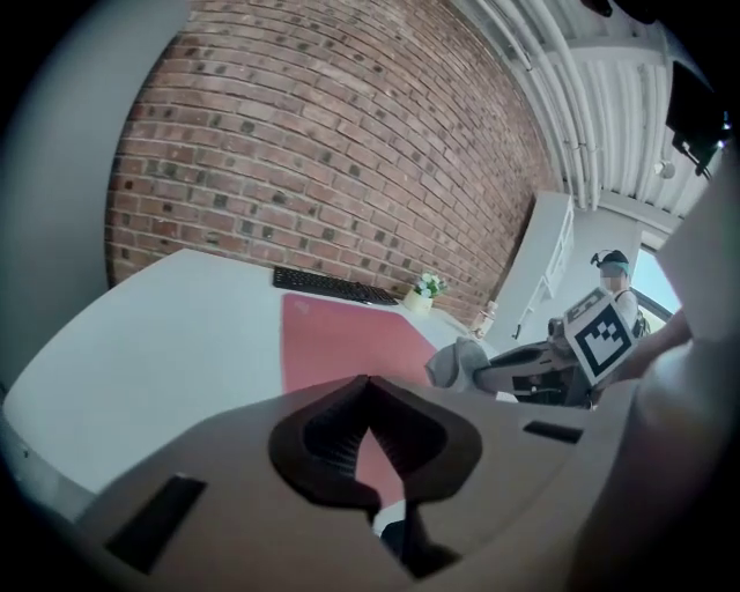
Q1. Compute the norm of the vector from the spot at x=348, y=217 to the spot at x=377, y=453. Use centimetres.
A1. About 62.1cm apart.

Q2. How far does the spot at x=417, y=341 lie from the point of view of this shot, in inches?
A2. The depth is 18.3in.

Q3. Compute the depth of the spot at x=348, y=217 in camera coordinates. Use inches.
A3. 22.9in from the camera.

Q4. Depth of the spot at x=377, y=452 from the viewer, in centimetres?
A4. Roughly 15.5cm.

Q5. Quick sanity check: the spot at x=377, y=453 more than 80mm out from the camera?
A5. yes

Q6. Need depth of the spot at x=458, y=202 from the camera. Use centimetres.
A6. Close to 74.3cm.

